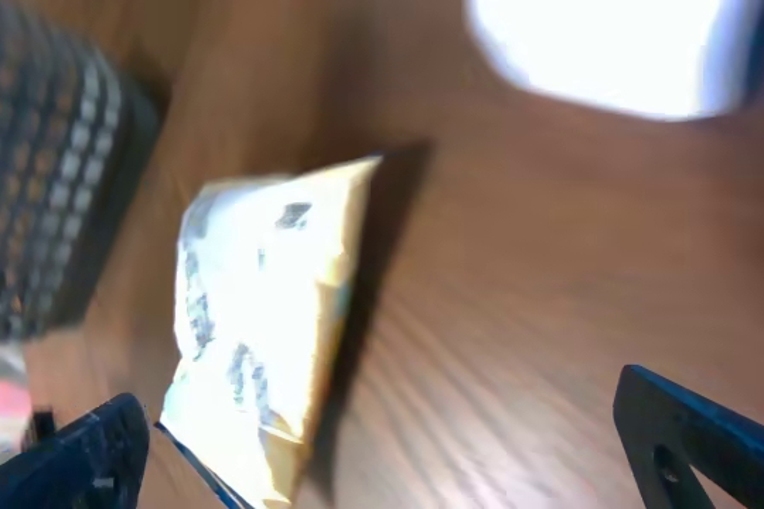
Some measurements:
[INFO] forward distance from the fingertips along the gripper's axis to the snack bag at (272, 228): 15.4 cm
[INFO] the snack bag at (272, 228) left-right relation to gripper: left
